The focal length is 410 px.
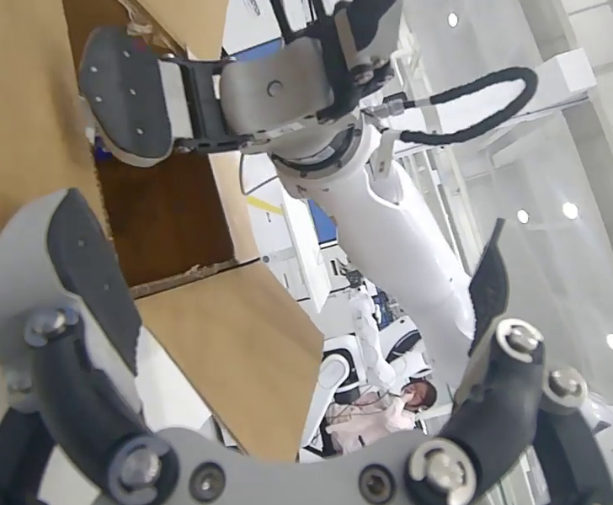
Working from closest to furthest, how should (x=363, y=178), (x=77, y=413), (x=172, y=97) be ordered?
(x=77, y=413) → (x=172, y=97) → (x=363, y=178)

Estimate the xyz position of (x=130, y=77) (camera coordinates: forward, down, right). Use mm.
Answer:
(163, -76, -77)

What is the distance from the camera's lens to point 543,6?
4.54 meters

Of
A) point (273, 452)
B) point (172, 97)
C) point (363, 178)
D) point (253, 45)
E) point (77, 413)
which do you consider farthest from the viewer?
point (253, 45)

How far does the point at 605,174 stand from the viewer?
192.72 inches

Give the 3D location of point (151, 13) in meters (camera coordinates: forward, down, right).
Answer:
(0.325, -0.212, -0.138)

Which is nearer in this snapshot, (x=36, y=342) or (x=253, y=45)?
(x=36, y=342)

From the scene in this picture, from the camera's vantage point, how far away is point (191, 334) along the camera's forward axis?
0.23 m

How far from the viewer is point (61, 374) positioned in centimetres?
6.9

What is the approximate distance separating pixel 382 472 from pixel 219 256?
346 mm

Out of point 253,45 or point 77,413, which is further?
point 253,45

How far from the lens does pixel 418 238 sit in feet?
1.23

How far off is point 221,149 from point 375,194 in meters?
0.17

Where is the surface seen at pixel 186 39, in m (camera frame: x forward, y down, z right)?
(0.392, -0.224, -0.126)

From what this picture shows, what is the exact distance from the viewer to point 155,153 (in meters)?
0.17

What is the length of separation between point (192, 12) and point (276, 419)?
39.2 centimetres

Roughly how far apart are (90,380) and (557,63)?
5.49m

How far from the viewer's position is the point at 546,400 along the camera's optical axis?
0.269ft

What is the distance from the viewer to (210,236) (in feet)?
1.32

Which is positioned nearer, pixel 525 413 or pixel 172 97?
pixel 525 413

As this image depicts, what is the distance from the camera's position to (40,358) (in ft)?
0.23

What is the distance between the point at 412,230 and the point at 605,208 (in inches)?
237.38

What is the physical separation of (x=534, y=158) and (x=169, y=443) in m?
6.90
